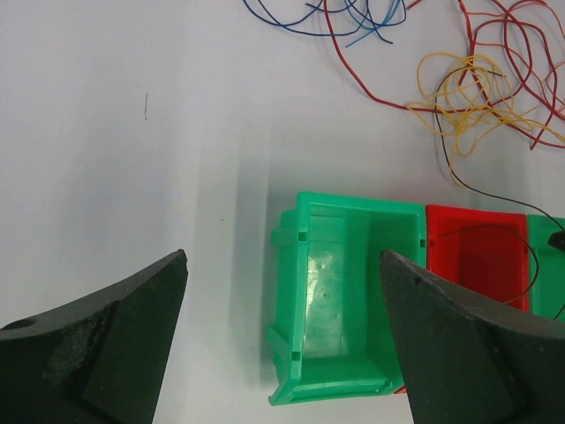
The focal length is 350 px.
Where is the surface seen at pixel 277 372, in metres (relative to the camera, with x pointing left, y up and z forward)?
(0.007, -0.132, 0.287)

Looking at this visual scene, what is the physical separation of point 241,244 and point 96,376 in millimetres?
249

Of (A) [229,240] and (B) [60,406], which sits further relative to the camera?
(A) [229,240]

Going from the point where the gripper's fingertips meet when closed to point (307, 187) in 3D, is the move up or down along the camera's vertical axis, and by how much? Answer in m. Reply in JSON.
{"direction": "up", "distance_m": 0.045}

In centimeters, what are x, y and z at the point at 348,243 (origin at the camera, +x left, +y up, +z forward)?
(-6.5, -3.0, 36.0)

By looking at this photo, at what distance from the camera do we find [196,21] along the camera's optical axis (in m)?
0.332

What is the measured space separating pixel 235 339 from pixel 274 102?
9.21 inches

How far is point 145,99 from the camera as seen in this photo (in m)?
0.311

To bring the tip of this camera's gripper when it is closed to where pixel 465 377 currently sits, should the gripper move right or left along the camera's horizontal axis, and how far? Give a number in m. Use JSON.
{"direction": "right", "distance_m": 0.043}

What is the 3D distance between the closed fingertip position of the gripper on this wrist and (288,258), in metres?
0.136

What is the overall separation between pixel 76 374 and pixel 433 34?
0.490 metres

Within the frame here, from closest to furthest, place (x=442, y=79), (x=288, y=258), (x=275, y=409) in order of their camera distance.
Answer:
1. (x=288, y=258)
2. (x=275, y=409)
3. (x=442, y=79)

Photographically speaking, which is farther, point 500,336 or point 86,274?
point 86,274

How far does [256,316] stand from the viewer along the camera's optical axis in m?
0.327

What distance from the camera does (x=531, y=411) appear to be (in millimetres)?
62

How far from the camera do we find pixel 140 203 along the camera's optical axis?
30.3cm

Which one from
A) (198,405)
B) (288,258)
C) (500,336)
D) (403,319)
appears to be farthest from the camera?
(198,405)

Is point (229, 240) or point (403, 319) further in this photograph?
point (229, 240)

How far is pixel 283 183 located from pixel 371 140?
115 mm

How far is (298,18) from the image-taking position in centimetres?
36.6

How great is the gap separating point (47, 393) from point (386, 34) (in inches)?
17.57

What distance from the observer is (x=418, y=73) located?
41.0 centimetres

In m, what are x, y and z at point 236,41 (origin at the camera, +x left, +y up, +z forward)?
(0.049, 0.172, 0.343)

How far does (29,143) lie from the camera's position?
0.920ft

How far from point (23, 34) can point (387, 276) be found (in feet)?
1.135

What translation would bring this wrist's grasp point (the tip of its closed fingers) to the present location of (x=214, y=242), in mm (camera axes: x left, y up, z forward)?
(64, -8, 171)

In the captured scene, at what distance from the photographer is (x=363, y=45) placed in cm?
38.9
